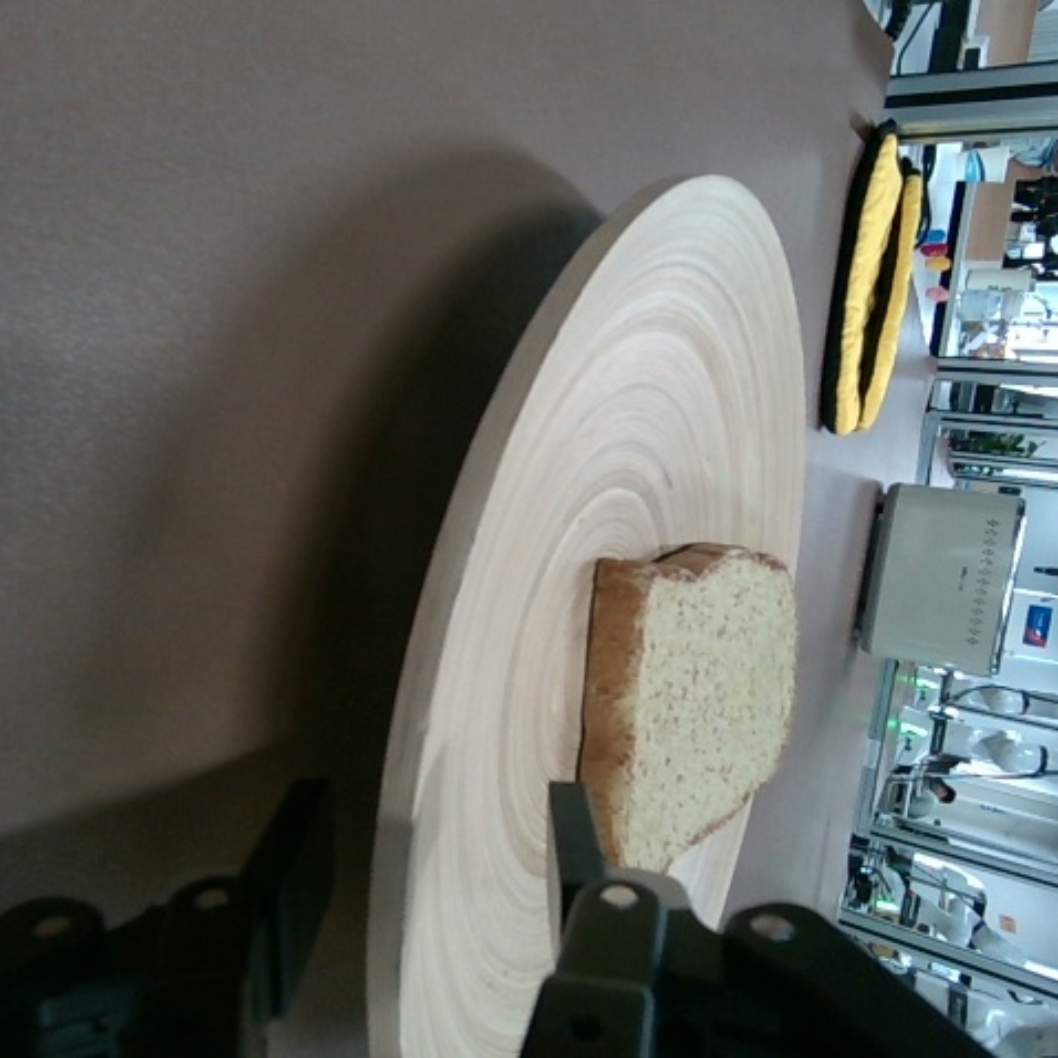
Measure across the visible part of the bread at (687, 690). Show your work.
Real size ≈ 11.4 cm
Opposite edges: (675, 859), (699, 545)
Size in the image = √((699 - 675)² + (859 - 545)²) = 315 px
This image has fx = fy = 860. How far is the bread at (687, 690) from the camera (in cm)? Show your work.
Distance from the camera = focal length · real size / size in the image = 860 · 11.4 / 315 = 31.1 cm
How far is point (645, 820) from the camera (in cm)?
28.8
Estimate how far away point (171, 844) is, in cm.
15.3
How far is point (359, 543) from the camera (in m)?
0.188
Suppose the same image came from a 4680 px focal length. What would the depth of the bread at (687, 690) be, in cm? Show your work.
Distance from the camera = focal length · real size / size in the image = 4680 · 11.4 / 315 = 169.4 cm
